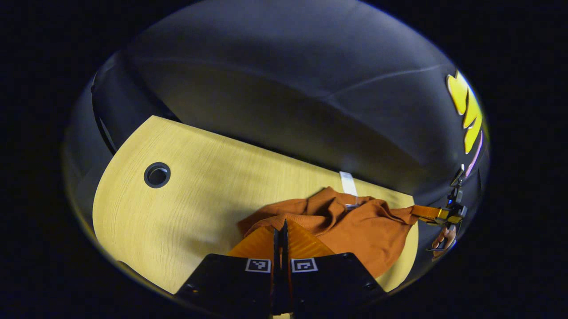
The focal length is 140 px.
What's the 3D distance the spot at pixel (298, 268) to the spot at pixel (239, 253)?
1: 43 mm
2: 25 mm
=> 1
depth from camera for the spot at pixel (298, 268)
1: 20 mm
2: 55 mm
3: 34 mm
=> 2
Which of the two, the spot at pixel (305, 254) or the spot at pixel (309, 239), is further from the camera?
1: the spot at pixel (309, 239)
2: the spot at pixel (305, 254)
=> 1
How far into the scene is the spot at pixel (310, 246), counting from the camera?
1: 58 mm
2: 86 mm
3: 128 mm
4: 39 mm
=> 2
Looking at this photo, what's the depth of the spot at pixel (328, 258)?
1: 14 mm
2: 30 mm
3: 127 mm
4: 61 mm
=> 4
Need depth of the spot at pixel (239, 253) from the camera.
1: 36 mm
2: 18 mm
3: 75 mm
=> 3
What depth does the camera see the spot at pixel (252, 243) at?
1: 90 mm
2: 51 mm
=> 1
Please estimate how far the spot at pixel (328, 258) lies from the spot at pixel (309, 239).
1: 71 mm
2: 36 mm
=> 2
